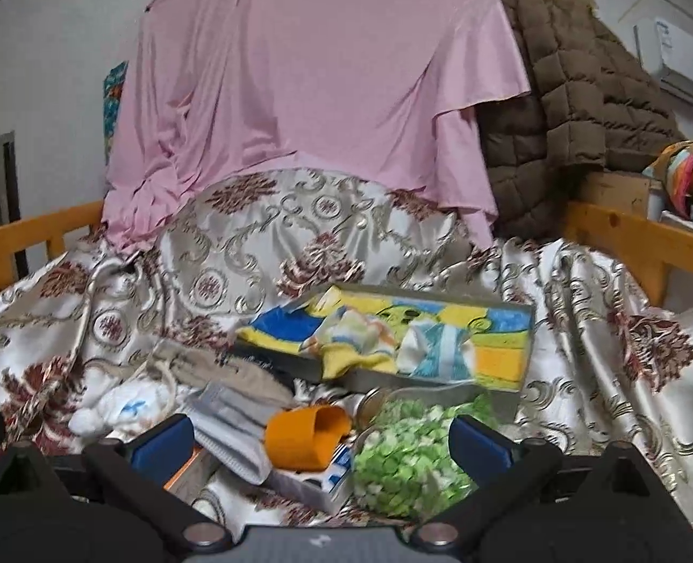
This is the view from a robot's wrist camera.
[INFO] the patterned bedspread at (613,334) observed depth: 15.7 inches
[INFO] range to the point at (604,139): 24.1 inches
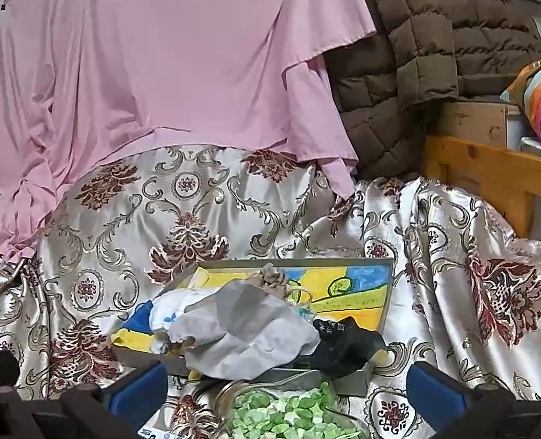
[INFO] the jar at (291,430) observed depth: 11.3 inches
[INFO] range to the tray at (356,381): 13.5 inches
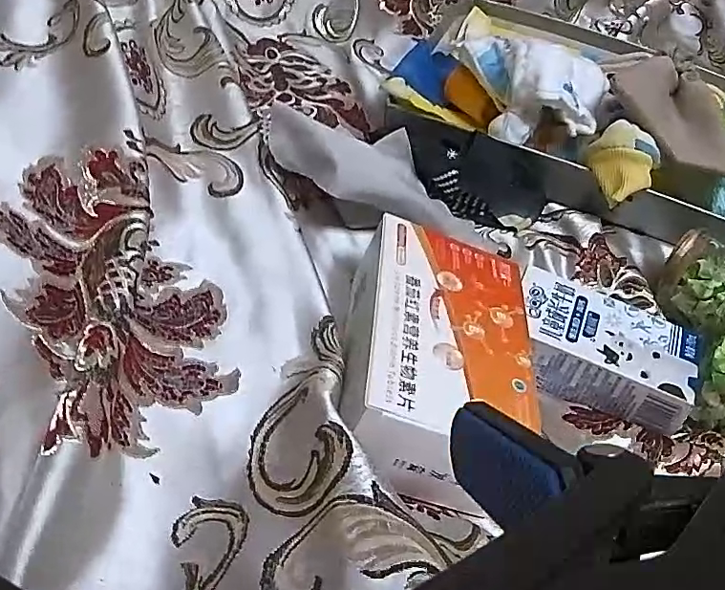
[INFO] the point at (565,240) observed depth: 17.0 inches
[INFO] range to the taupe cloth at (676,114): 18.2 inches
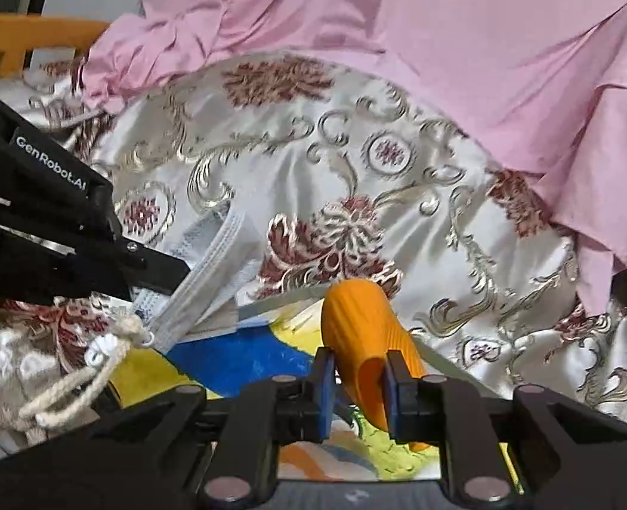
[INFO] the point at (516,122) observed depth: 29.9 inches
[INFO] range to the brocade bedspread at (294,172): 18.8 inches
